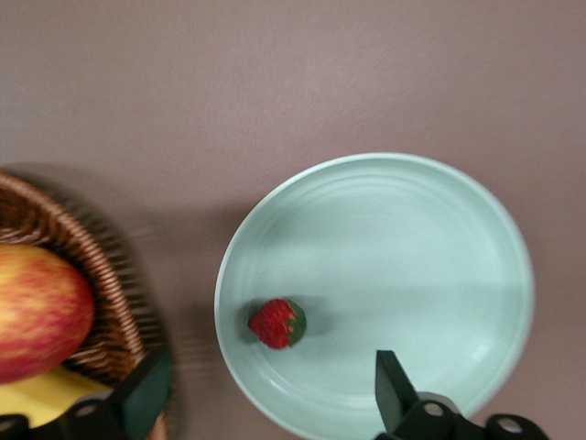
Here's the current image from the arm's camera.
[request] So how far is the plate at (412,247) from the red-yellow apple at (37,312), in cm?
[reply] Estimated: 21.8cm.
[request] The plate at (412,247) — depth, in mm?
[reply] Maybe 235mm.
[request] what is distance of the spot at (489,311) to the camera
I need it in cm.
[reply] Somewhere near 23.6cm.
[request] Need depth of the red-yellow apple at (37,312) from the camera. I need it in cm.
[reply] About 17.8cm.
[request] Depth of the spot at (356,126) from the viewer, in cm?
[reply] 22.5cm.
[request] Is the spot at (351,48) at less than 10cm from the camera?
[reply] Nope
